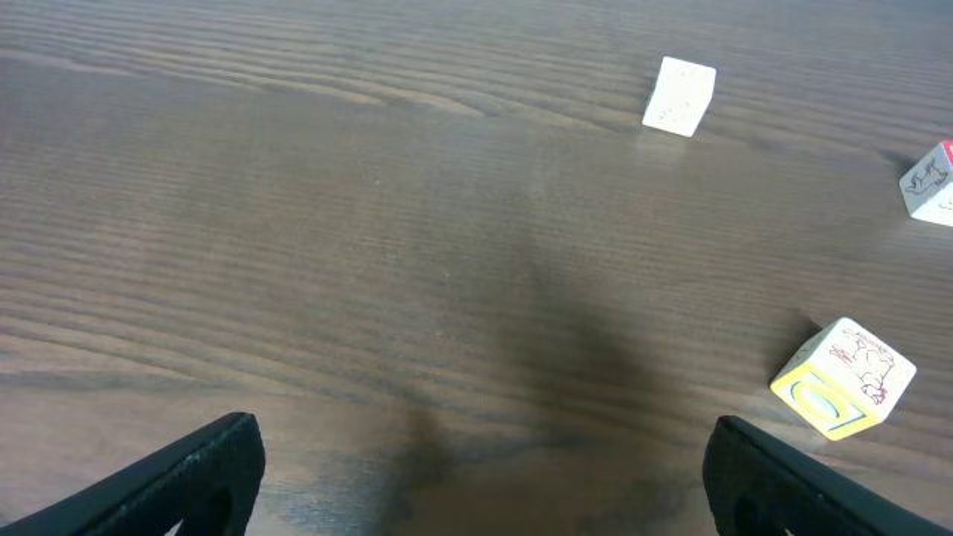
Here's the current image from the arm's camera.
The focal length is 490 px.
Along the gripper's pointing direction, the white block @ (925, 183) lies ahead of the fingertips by 0.179 m.
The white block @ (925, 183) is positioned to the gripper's right.
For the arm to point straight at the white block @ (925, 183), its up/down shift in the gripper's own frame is 0.001 m up.
